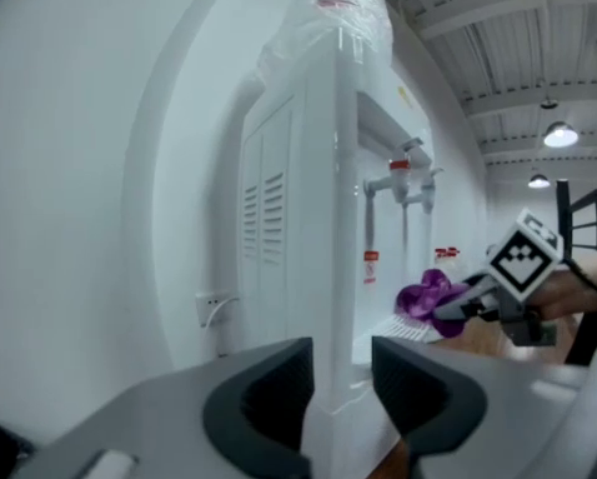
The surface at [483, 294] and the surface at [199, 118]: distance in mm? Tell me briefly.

They're about 703 mm apart.

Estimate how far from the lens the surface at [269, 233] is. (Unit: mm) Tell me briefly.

254 mm.

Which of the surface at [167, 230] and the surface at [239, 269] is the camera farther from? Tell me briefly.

The surface at [167, 230], I'd say.

